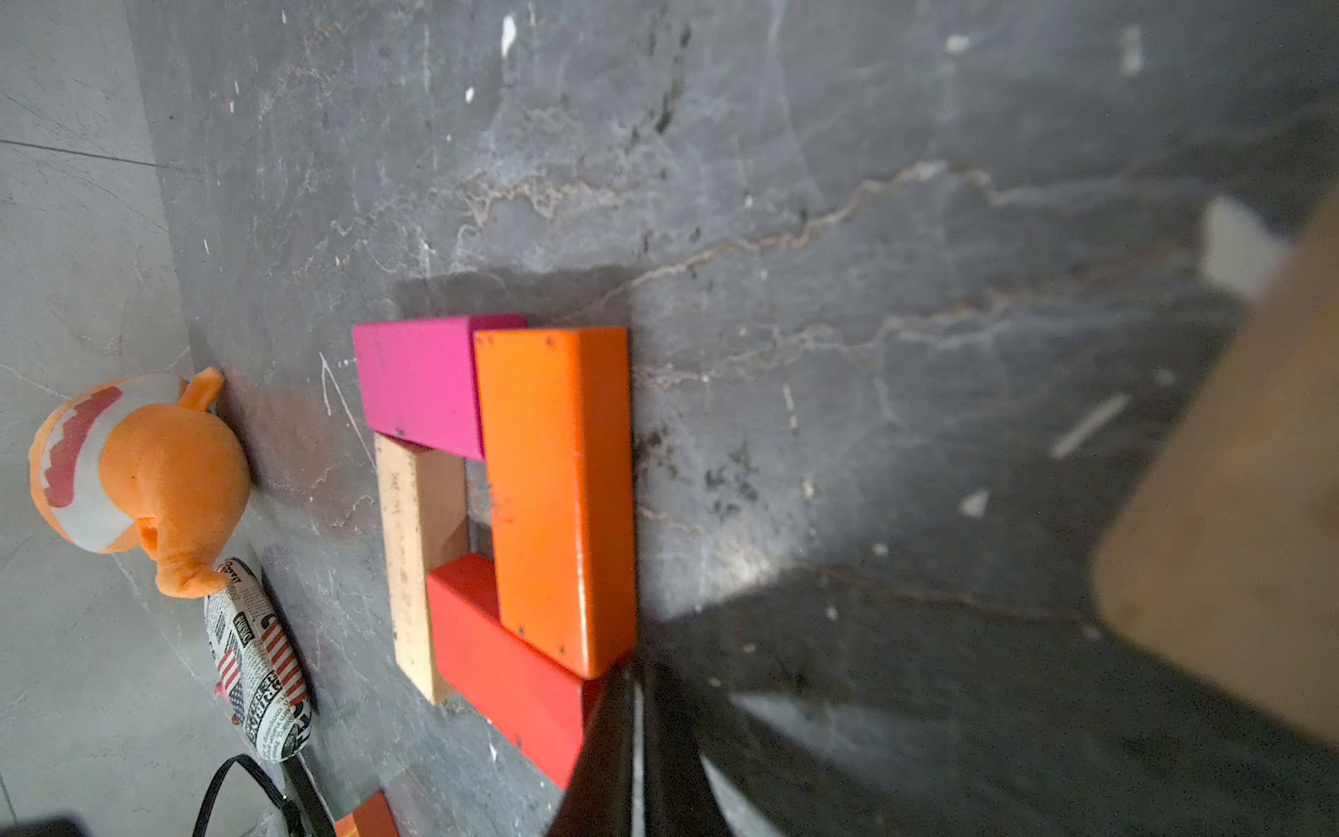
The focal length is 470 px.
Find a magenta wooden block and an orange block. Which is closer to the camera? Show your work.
Magenta wooden block: at (415, 356), depth ≈ 11.0 cm
Orange block: at (555, 405), depth ≈ 8.1 cm
Comparison: 8.1 < 11.0
Closer: orange block
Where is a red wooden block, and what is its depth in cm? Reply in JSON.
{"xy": [537, 702], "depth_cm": 10.0}
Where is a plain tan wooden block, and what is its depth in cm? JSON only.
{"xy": [420, 475], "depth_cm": 12.5}
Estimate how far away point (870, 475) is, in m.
0.07
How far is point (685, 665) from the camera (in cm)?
9.3
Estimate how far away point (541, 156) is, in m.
0.10
